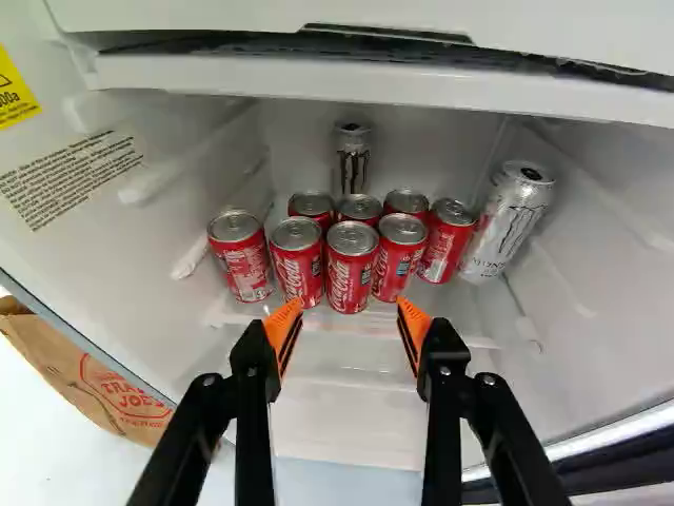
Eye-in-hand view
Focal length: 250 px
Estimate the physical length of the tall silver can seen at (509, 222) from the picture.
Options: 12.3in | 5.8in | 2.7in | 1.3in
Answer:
5.8in
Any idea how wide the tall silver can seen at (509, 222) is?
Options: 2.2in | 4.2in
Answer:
2.2in
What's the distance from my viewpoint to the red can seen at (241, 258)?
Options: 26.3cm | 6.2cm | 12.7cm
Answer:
26.3cm
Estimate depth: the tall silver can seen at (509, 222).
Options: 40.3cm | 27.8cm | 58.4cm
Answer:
27.8cm
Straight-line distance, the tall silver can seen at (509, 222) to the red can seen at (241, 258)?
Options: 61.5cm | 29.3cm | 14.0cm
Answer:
29.3cm
